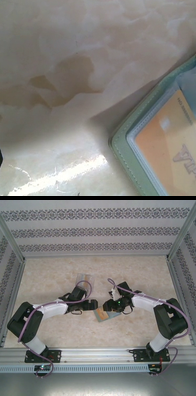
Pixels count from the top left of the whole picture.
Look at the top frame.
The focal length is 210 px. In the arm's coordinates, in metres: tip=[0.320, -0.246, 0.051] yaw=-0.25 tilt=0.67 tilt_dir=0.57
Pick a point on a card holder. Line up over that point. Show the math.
Card holder: at (140, 150)
Where the gripper would land: (69, 132)
Gap right in the picture: about 0.043 m
Gap up in the picture: about -0.013 m
Picture right, in the arm's axes = (cos(yaw), sin(yaw)) = (cos(-0.25), sin(-0.25)) = (0.969, -0.247)
Picture up, in the arm's axes = (-sin(yaw), cos(yaw)) = (0.247, 0.969)
Move = gap right * picture right + gap up * picture up = 0.043 * (0.969, -0.247) + (-0.013) * (0.247, 0.969) = (0.038, -0.023) m
Target = tip + move = (0.320, -0.246) + (0.038, -0.023) = (0.358, -0.269) m
Length of the move = sqrt(0.038^2 + (-0.023)^2) = 0.044 m
Lined up to begin with (within 0.02 m)? 0.044 >= 0.02, so no
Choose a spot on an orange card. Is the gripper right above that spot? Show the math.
Orange card: at (169, 144)
Where the gripper would land: (69, 132)
Gap right in the picture: about 0.068 m
Gap up in the picture: about -0.013 m
Picture right, in the arm's axes = (cos(yaw), sin(yaw)) = (cos(-0.25), sin(-0.25)) = (0.969, -0.247)
Picture up, in the arm's axes = (-sin(yaw), cos(yaw)) = (0.247, 0.969)
Move = gap right * picture right + gap up * picture up = 0.068 * (0.969, -0.247) + (-0.013) * (0.247, 0.969) = (0.063, -0.029) m
Target = tip + move = (0.320, -0.246) + (0.063, -0.029) = (0.383, -0.275) m
Length of the move = sqrt(0.063^2 + (-0.029)^2) = 0.069 m
Lined up (within 0.02 m)? 0.069 >= 0.02, so no
